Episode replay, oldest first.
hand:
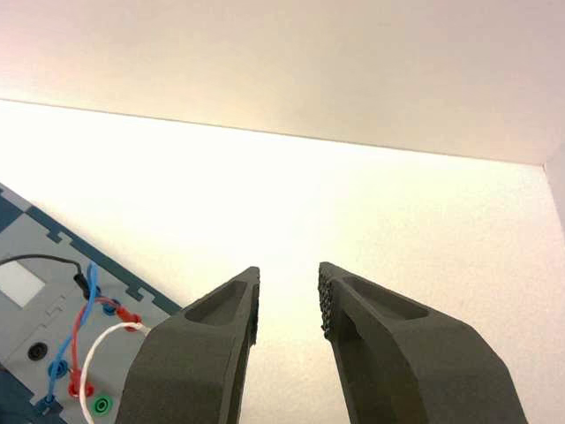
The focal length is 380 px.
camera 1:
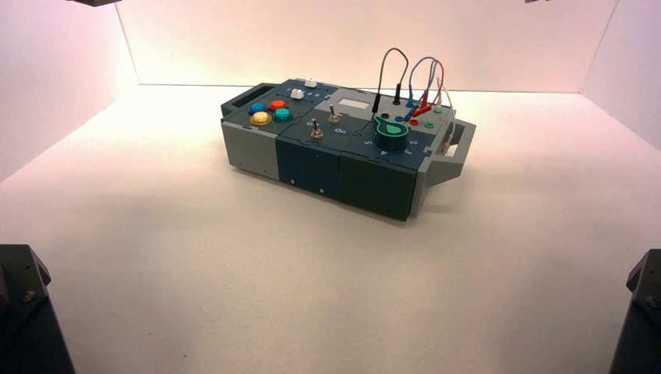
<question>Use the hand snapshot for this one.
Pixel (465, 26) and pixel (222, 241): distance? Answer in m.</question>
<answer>0.340 m</answer>
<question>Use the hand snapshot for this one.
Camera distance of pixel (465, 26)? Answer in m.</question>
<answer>0.377 m</answer>
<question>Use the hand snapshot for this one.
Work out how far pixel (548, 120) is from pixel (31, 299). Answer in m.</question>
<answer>0.579 m</answer>
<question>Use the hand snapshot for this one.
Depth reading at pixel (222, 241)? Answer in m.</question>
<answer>0.434 m</answer>
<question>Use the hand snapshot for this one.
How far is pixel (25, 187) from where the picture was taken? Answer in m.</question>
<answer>0.463 m</answer>
